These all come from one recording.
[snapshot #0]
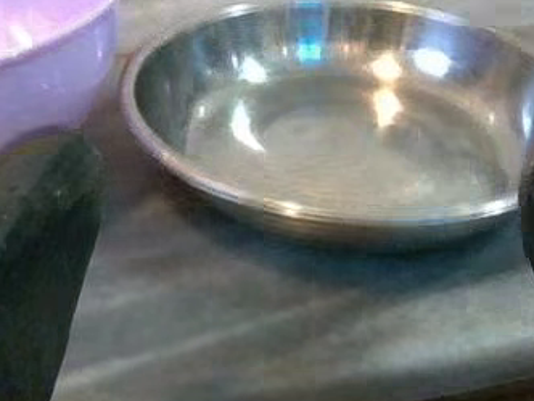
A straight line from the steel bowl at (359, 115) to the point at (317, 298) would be 97 mm long.
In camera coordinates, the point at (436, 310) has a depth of 188 mm.
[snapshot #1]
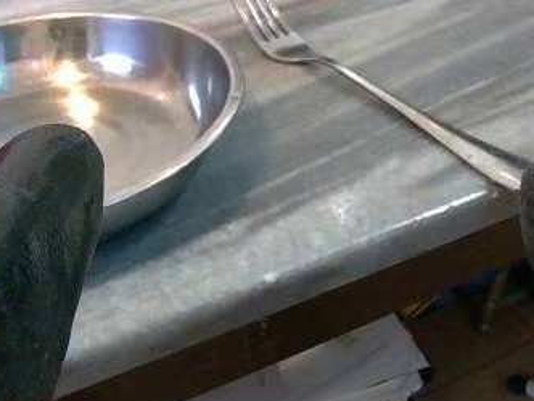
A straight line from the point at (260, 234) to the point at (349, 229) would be 31 mm long.
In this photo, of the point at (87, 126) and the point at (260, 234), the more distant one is the point at (87, 126).
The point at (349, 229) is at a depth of 225 mm.
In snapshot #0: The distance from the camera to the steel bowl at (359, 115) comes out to 261 mm.
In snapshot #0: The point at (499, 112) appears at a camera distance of 249 mm.
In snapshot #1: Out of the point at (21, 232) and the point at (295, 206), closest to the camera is the point at (21, 232).
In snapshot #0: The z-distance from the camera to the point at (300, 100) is 264 mm.
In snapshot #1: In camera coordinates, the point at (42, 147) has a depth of 88 mm.
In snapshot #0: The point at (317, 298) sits 190 mm from the camera.
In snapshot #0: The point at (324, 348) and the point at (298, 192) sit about 64 mm from each other.
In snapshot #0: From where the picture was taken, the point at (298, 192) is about 226 mm away.
